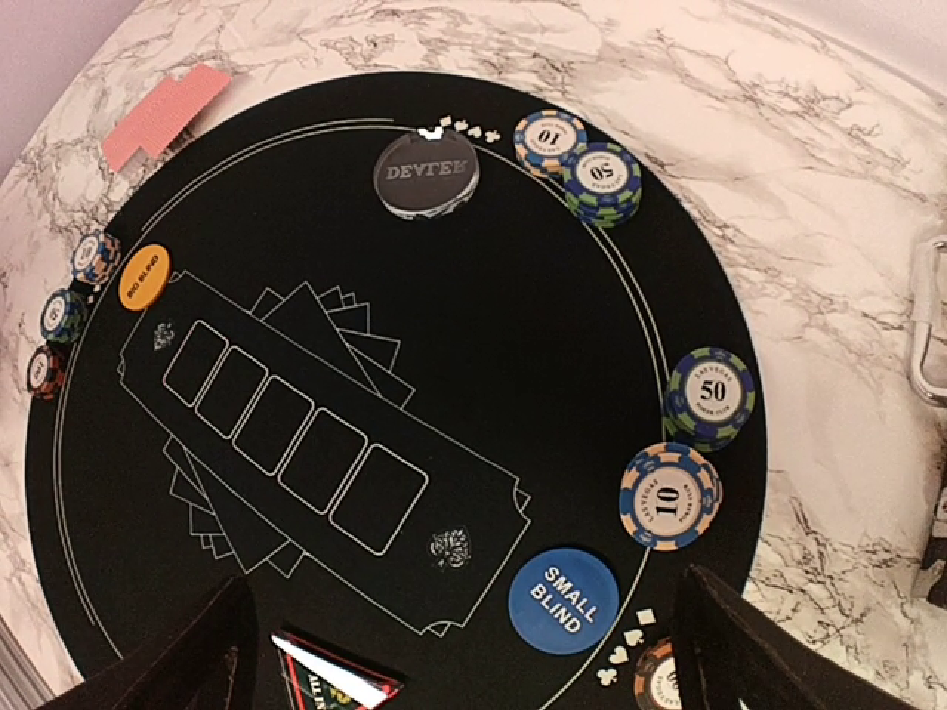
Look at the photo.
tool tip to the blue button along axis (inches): 2.9
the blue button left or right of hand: right
